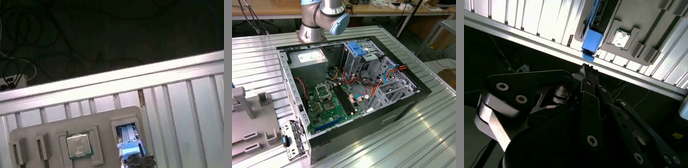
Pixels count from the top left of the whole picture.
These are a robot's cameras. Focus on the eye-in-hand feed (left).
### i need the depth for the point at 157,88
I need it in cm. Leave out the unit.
36.7

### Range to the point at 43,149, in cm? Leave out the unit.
33.9

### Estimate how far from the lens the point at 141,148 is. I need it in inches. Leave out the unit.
8.9

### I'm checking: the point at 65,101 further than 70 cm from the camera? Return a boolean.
false

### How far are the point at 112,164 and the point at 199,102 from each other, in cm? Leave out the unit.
16.9

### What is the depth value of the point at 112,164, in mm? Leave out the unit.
358

